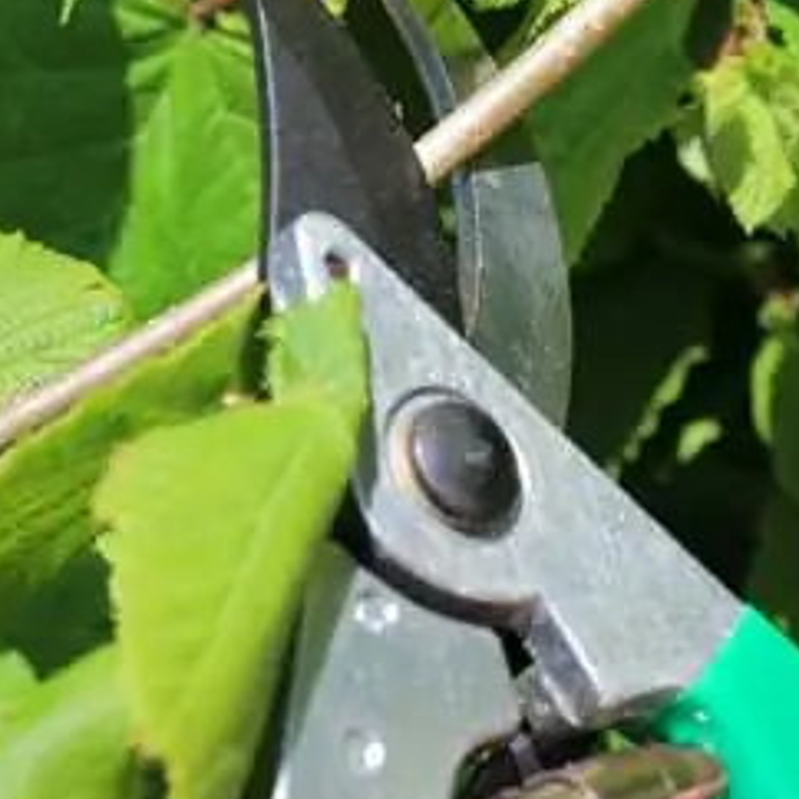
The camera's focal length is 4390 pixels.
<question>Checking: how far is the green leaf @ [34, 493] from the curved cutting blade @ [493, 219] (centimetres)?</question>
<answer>My estimate is 7.9 centimetres.</answer>
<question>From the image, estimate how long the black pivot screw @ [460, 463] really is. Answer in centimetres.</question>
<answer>It measures roughly 1.6 centimetres.</answer>
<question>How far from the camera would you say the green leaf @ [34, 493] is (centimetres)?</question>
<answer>41.1 centimetres from the camera.</answer>
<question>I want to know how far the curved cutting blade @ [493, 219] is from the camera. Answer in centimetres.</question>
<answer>It's roughly 47.0 centimetres from the lens.</answer>
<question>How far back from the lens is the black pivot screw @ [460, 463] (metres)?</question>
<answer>Around 0.428 metres.</answer>
